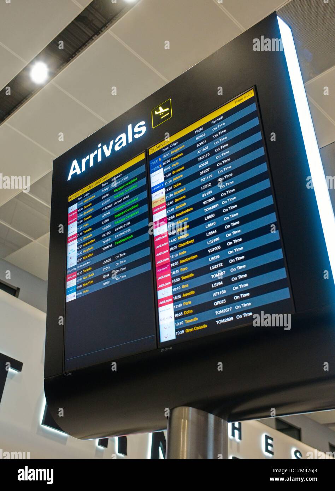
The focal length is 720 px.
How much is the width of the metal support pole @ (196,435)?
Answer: 0.28 meters
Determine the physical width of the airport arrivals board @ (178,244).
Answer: 1.63 meters
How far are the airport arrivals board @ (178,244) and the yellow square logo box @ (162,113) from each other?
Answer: 0.90 meters
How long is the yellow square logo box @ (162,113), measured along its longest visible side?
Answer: 0.20 meters
